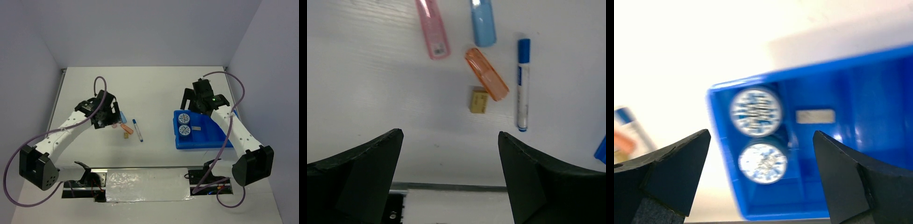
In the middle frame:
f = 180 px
- the tan block @ (x=479, y=100) lateral offset from the fingertips: 3.8 cm to the right
- gripper lateral delta to the pen @ (x=522, y=84): 10.1 cm to the right
- forward gap from the jaw tips along the approach axis to the tan block @ (x=479, y=100): 10.2 cm
